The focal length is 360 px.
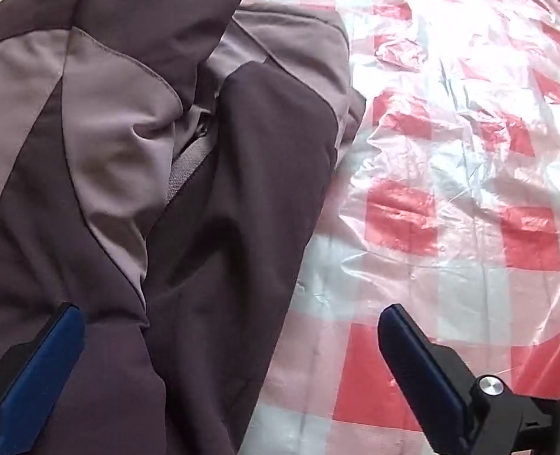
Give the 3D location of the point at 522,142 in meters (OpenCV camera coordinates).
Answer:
(0.234, -0.074, 0.282)

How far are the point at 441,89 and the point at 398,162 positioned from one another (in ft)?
0.42

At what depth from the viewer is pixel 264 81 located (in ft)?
0.57

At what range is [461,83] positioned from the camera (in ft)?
1.10

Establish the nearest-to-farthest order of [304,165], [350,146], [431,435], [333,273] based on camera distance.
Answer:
[431,435], [304,165], [333,273], [350,146]

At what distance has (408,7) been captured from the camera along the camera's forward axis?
43.7 centimetres

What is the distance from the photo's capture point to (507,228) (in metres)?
0.24

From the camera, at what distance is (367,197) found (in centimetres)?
25.5

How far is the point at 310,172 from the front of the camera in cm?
16.2

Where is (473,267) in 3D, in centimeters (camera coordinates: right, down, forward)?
(13.3, 2.9, 22.3)

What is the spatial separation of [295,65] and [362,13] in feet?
1.03

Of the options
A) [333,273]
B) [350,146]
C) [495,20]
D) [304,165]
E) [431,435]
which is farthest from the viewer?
[495,20]

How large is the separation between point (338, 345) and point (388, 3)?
0.48 m

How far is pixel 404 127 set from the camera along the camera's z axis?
0.977 feet

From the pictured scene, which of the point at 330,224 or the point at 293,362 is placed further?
the point at 330,224

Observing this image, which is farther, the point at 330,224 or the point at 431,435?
the point at 330,224

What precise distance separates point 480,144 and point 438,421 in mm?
281

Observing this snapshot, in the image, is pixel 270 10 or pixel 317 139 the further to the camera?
pixel 270 10

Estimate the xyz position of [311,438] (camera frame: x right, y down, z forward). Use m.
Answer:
(0.019, 0.108, 0.164)

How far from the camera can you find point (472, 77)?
34.3cm

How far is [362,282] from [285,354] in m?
0.07

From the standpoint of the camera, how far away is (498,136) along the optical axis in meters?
0.29

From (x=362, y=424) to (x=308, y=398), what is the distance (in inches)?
1.30
